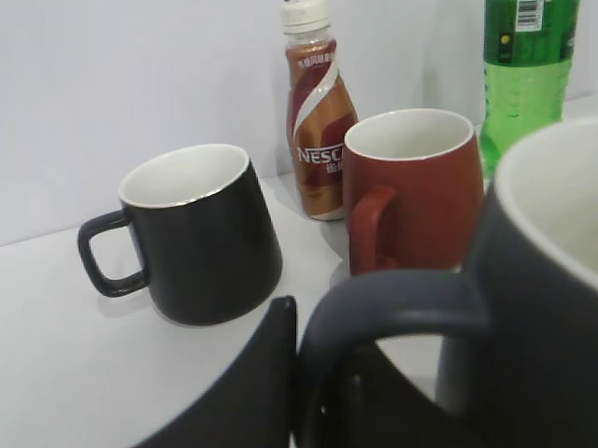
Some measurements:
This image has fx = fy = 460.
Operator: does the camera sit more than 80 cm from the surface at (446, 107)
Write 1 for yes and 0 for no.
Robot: 0
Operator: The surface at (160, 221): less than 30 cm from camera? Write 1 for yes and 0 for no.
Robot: 1
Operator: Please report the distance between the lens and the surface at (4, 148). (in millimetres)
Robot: 380
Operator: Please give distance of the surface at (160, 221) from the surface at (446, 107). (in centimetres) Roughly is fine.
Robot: 32
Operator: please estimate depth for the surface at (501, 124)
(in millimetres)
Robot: 354
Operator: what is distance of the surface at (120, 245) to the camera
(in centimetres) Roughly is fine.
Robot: 38
